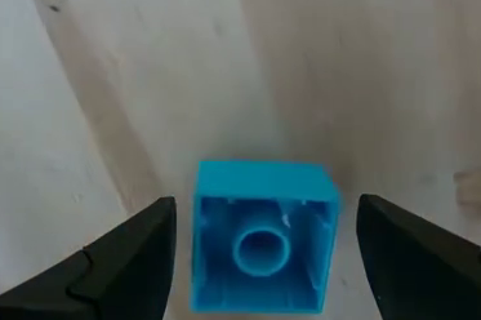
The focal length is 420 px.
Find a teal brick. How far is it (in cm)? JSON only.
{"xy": [263, 235], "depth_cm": 9.8}
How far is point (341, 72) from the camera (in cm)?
10.7
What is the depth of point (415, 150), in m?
0.115
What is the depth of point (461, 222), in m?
0.123
